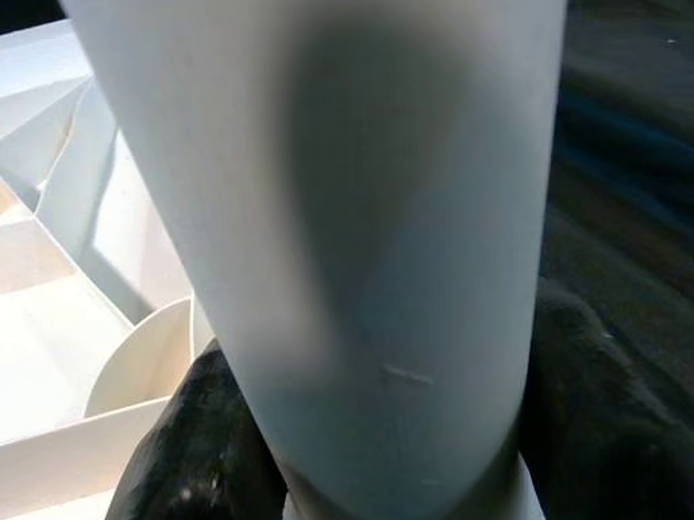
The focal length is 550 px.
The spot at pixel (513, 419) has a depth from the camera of 66 millimeters.
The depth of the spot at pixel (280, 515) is 72 millimeters.
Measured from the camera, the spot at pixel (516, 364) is 61 millimeters away.
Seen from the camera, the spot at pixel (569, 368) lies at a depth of 64 millimeters.
